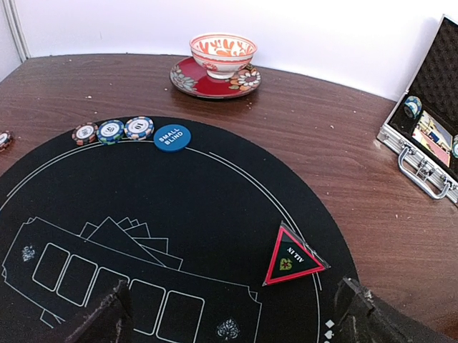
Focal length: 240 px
TCP correction for the blue disc at [172, 137] ... left by 79 millimeters; up by 3 millimeters
the triangular red-edged marker lateral side relative to the gripper ... right
remaining stroke from the fingertips to the triangular red-edged marker ... 102 millimeters
the blue disc at [172, 137] forward separation from the fingertips along the gripper's pointing direction ... 232 millimeters
